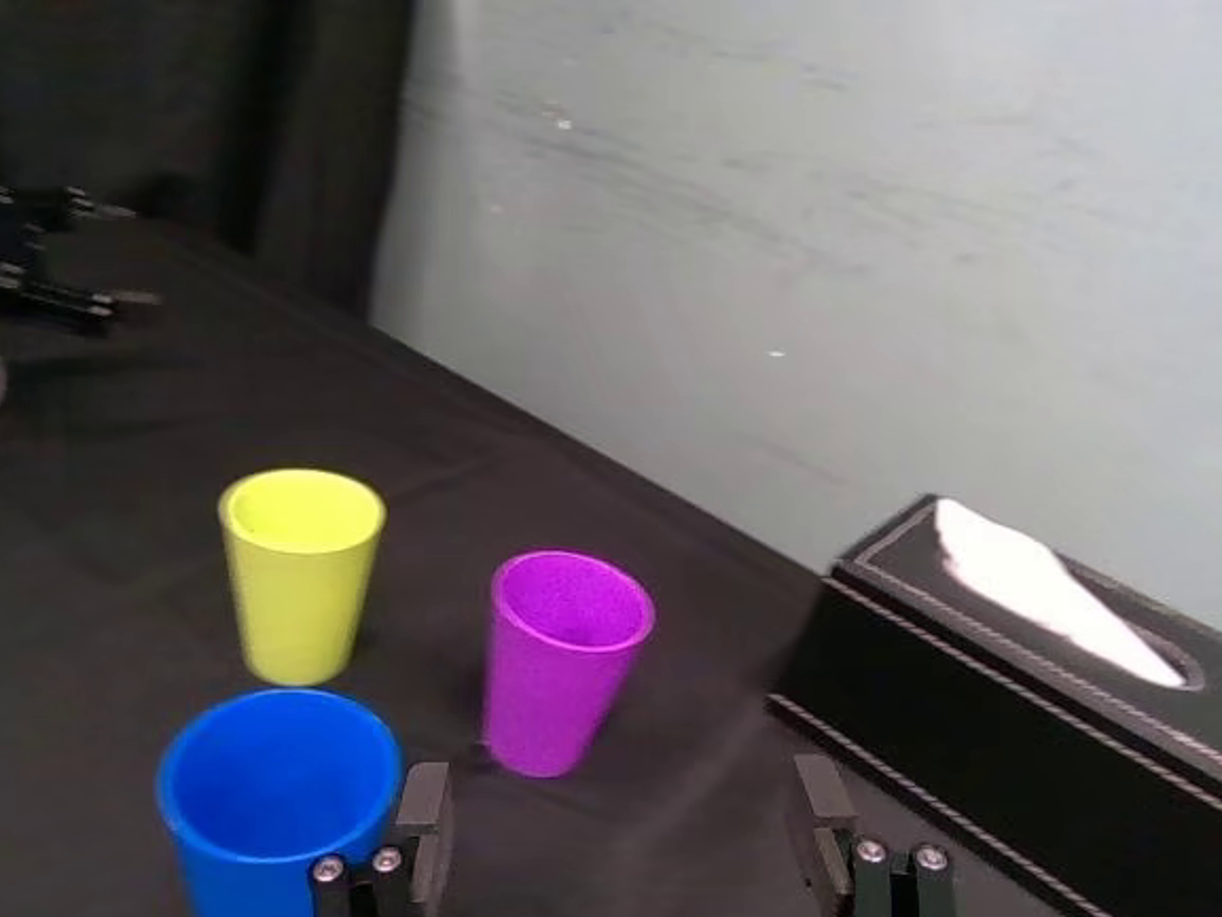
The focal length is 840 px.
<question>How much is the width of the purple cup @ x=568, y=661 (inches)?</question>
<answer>I'd put it at 2.3 in.</answer>
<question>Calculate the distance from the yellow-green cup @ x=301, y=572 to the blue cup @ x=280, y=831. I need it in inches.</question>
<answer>Estimated: 3.8 in.</answer>
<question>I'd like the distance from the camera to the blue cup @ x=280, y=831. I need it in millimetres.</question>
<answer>290 mm from the camera.</answer>
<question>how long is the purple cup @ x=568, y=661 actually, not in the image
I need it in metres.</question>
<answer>0.096 m.</answer>
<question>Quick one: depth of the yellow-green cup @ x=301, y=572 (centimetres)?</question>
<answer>Approximately 33.1 cm.</answer>
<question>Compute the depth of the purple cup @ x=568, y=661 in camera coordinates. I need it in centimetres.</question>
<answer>Close to 31.3 cm.</answer>
